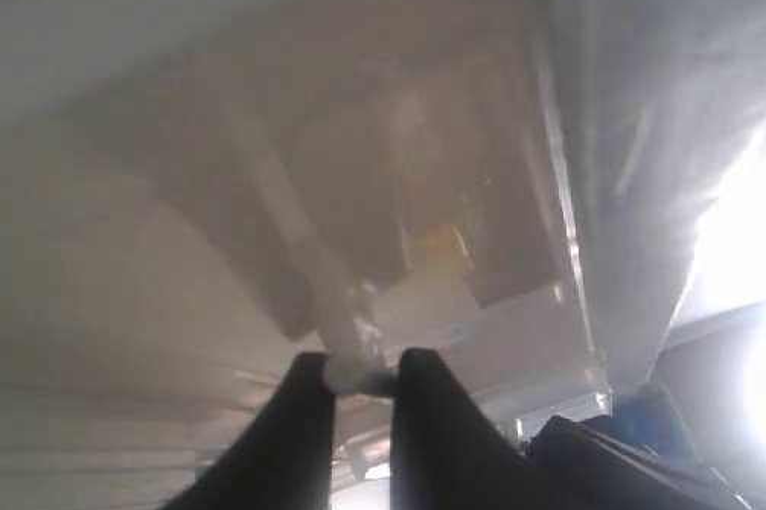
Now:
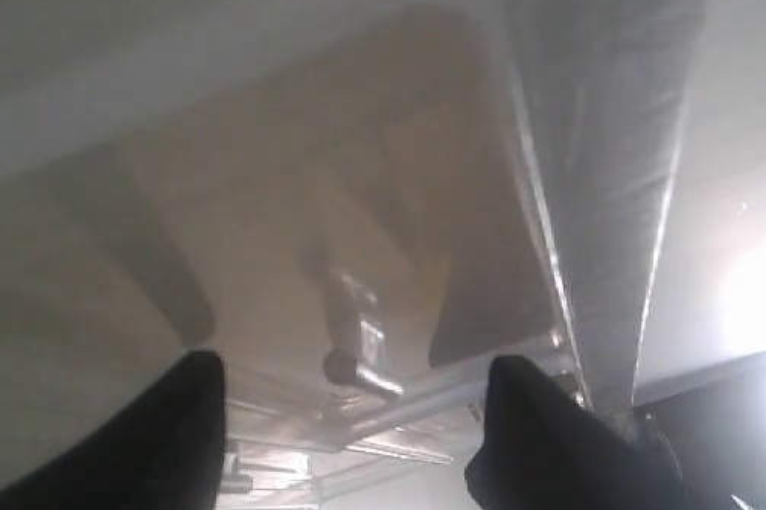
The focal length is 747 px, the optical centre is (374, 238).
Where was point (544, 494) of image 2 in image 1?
on the gripper
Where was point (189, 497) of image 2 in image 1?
on the gripper
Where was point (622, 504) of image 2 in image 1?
on the gripper
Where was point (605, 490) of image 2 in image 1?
on the gripper
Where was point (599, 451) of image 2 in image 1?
on the gripper
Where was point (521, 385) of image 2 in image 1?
on the gripper
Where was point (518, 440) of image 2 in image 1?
on the gripper
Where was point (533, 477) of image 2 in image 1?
on the gripper
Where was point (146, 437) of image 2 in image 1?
on the gripper
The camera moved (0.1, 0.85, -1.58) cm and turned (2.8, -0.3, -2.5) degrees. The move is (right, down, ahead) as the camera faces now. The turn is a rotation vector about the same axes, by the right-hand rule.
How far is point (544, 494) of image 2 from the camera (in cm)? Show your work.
Same point in image 1: it moves with the camera, so can't triangulate
Depth ≈ 9.4 cm
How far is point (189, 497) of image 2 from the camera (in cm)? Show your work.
Same point in image 1: it moves with the camera, so can't triangulate
Depth ≈ 9.7 cm
